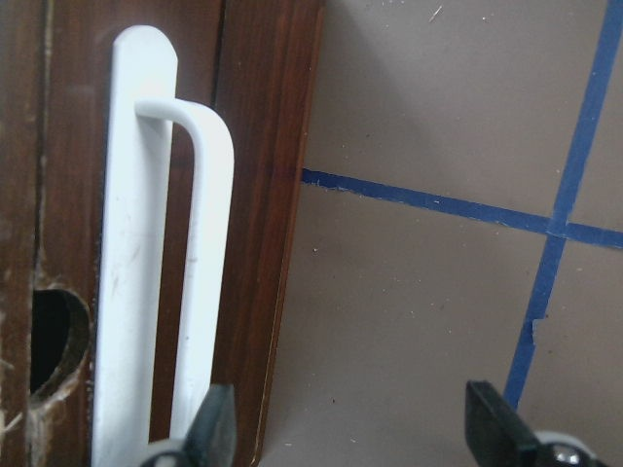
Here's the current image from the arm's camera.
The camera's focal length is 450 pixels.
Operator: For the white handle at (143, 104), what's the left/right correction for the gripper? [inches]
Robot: 2.6 left
